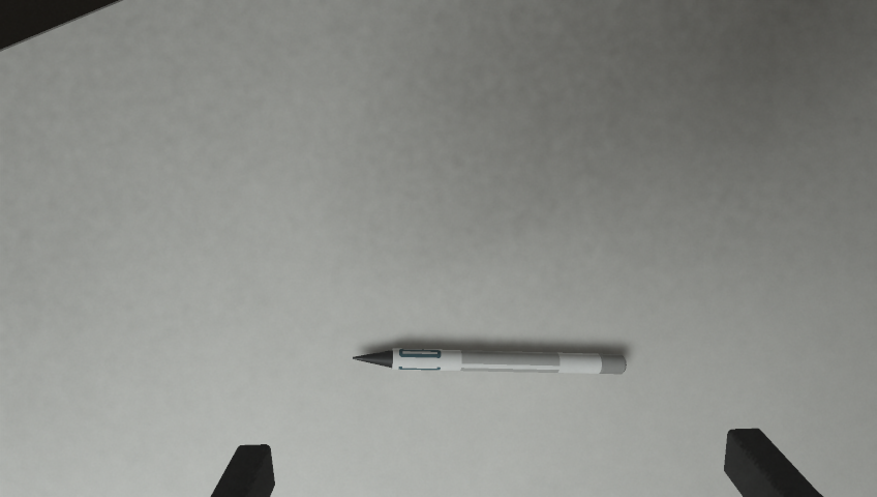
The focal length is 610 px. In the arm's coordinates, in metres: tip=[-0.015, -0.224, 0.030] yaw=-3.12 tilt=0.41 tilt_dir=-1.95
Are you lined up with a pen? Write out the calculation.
Pen: pixel (496, 361)
Where the gripper would land: (435, 401)
Offset right in the picture ≈ 0.023 m
Offset up in the picture ≈ 0.014 m
Picture right, in the arm's axes = (cos(yaw), sin(yaw)) = (cos(-3.12), sin(-3.12)) = (-1.000, -0.022)
Picture up, in the arm's axes = (-sin(yaw), cos(yaw)) = (0.022, -1.000)
Move = offset right × picture right + offset up × picture up = 0.023 × (-1.000, -0.022) + 0.014 × (0.022, -1.000) = (-0.023, -0.015) m
Goal = tip + move = (-0.015, -0.224) + (-0.023, -0.015) = (-0.038, -0.239) m
Distance to move = √((-0.023)² + (-0.015)²) = 0.027 m
Lined up (within 0.02 m)? 0.027 ≥ 0.02, so no
